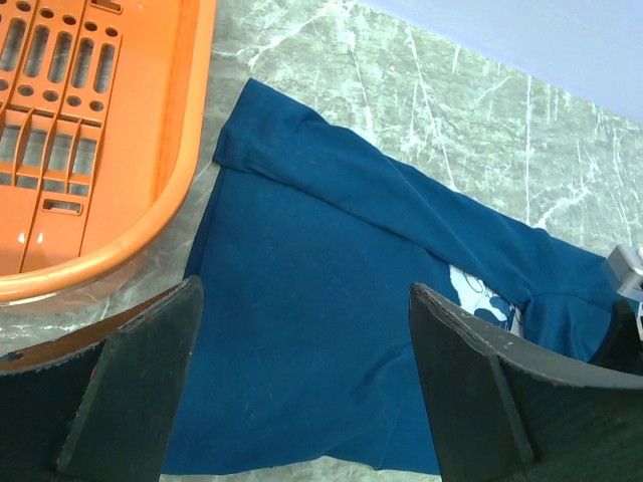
A straight line from the surface at (236, 395) to the surface at (91, 127) would be 24.0 cm long.
The z-distance from the camera to the surface at (91, 127) is 30.9 cm.
Measured from the camera, the surface at (243, 190) is 36.3 cm away.
Checking the surface at (440, 277) against the surface at (236, 395), the farther from the camera turns out to be the surface at (440, 277).
Looking at the surface at (154, 196) and the surface at (552, 106), the camera sits closer to the surface at (154, 196).
The straight-line distance between the surface at (552, 106) and the surface at (440, 277) is 42.0 cm.
